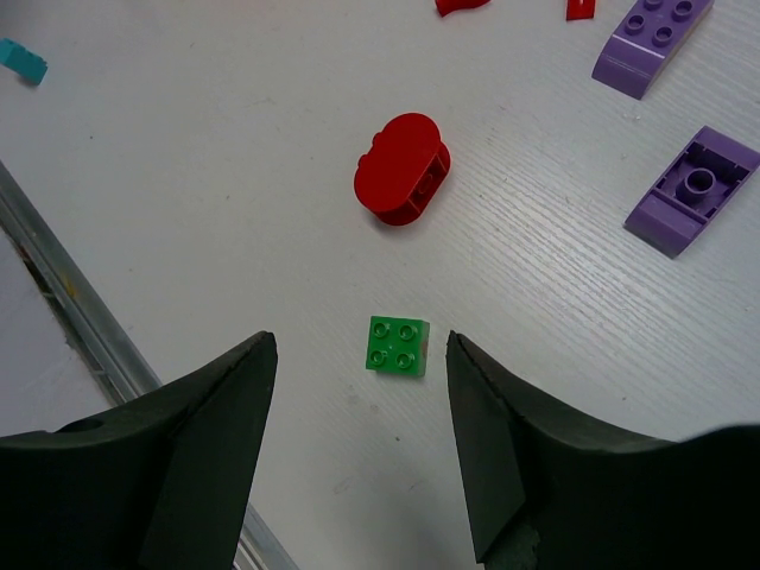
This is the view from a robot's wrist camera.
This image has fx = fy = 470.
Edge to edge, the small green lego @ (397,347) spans 3.4 centimetres.
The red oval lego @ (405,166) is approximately 4.7 centimetres in width.
